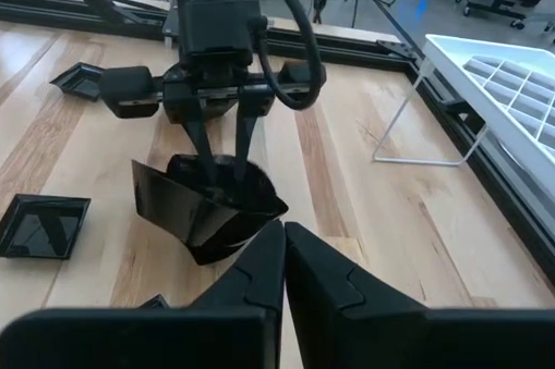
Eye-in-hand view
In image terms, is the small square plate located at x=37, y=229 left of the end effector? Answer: Yes
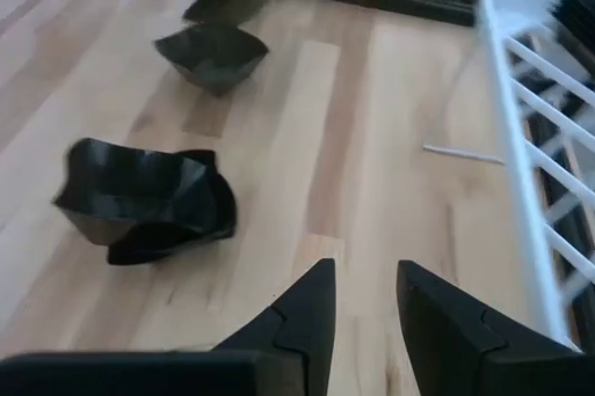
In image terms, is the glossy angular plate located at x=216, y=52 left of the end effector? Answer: Yes
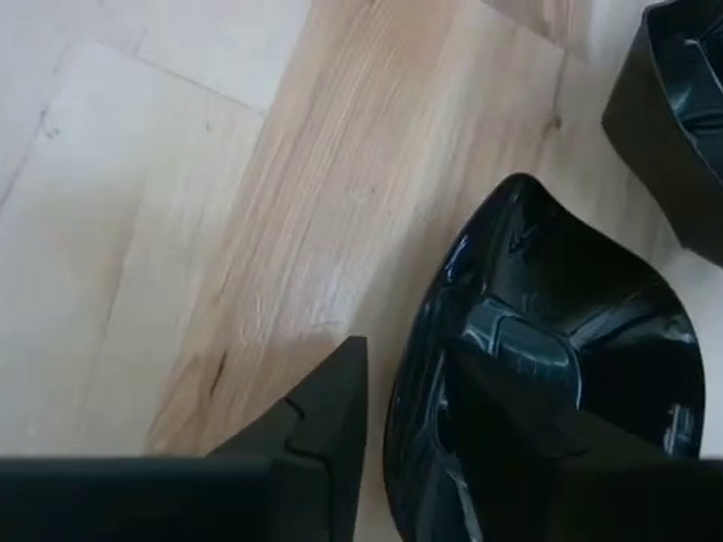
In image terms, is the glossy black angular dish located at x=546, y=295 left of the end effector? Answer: No
